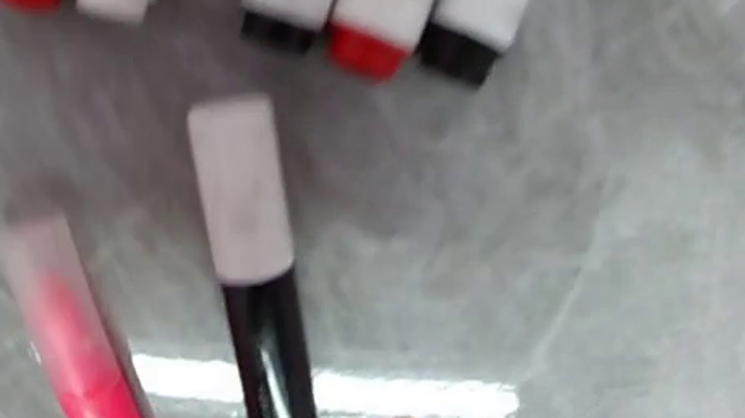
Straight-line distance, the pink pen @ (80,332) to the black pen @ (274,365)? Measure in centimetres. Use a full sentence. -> The segment joining the pink pen @ (80,332) and the black pen @ (274,365) has a length of 4 centimetres.
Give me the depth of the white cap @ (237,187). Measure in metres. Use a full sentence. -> From the lens, the white cap @ (237,187) is about 0.12 metres away.
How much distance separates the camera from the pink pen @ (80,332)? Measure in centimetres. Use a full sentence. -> From where the picture was taken, the pink pen @ (80,332) is about 12 centimetres away.
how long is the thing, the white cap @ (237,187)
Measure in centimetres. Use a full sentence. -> At full length, the white cap @ (237,187) measures close to 3 centimetres.
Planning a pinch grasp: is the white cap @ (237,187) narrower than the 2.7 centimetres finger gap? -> Yes
